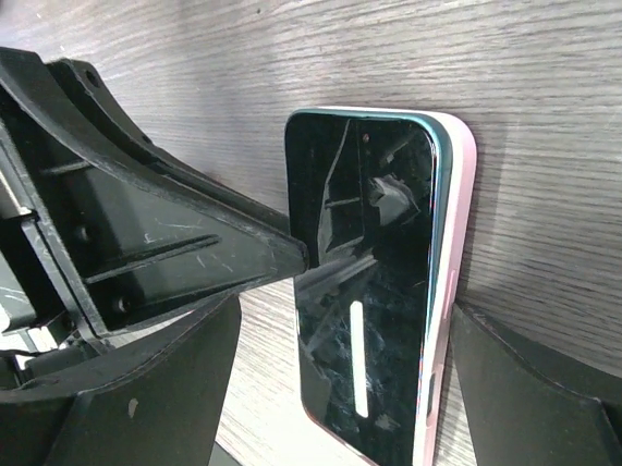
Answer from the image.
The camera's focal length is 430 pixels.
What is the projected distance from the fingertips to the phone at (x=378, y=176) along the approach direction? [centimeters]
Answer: 3 centimeters
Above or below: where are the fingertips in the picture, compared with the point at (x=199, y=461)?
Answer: above
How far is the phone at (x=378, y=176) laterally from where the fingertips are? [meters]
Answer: 0.01 meters to the right
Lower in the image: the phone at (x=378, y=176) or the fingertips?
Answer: the fingertips
